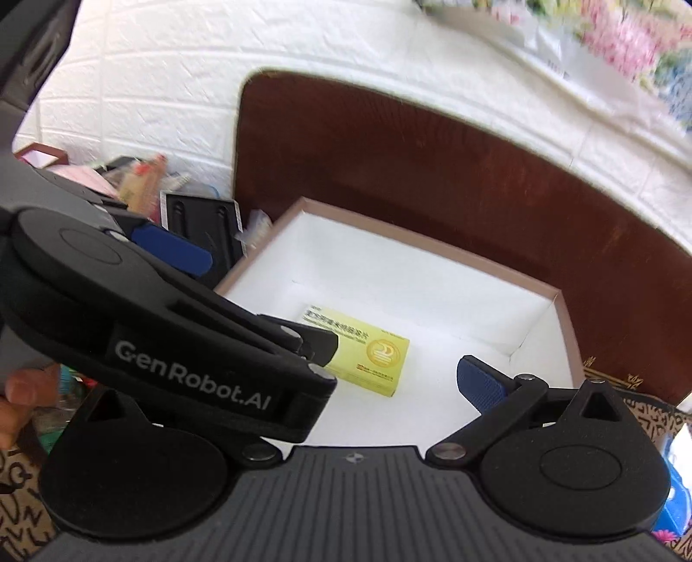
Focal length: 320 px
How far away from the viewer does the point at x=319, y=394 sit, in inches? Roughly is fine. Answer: 3in.
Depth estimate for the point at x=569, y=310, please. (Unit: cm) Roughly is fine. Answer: 34cm.
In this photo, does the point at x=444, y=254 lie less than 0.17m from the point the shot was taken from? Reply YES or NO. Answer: NO.
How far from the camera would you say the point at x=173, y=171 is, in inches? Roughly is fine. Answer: 16in.
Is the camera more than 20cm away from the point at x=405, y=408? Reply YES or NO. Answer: YES.
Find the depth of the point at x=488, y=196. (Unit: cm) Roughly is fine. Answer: 30cm.
